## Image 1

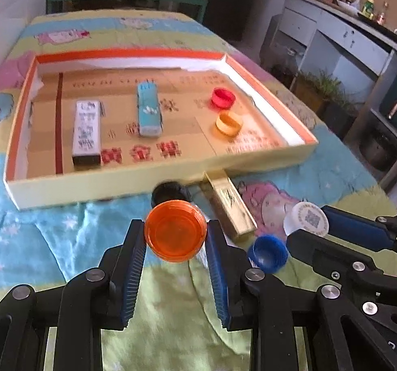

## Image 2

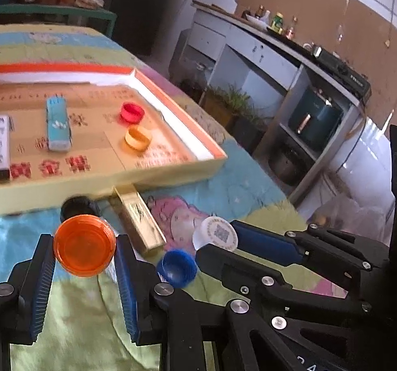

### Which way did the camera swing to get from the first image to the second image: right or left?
Right.

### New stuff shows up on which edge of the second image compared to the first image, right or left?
Right.

